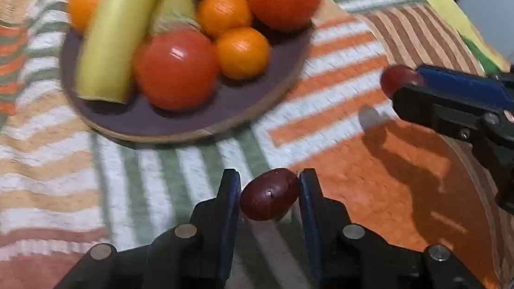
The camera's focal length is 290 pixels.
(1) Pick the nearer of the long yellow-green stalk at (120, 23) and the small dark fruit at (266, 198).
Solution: The small dark fruit.
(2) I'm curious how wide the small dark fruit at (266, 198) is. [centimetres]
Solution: 1.9 cm.
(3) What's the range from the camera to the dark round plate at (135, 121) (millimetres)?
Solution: 150 mm.
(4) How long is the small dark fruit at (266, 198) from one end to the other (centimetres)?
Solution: 2.7 cm.
